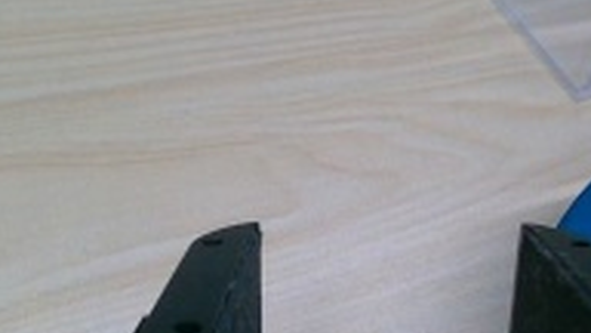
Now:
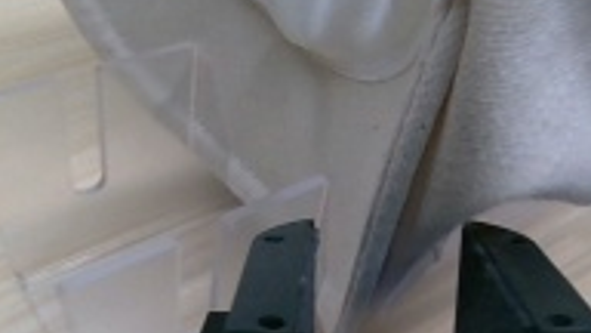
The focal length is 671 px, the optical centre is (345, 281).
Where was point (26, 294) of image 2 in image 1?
[492, 0]
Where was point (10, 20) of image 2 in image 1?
out of view
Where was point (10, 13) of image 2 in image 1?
out of view
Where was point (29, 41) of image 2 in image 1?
out of view
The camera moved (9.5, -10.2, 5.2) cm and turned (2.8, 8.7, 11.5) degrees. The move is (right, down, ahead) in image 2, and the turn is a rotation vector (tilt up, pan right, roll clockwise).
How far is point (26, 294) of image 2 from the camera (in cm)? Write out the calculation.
Same point in image 1: (492, 0)
Lens distortion: small
With the camera's turn undone = (492, 0) rotated by (-2.8, -8.7, -11.5) degrees = (333, 29)
Disparity in x = 333 - 26 = 307 px
Pixels from centre = 333 - 345 = -12 px
Depth = (focal length * move right - pixels from centre * move ahead) / disparity = (671 * 9.5 - (-12) * 5.2) / 307 = (6374.5 - (-62.4)) / 307 = 6436.9 / 307 = 21.0 cm
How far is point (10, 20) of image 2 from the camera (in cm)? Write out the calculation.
Same point in image 1: out of view, so can't triangulate
Depth ≈ 29.7 cm
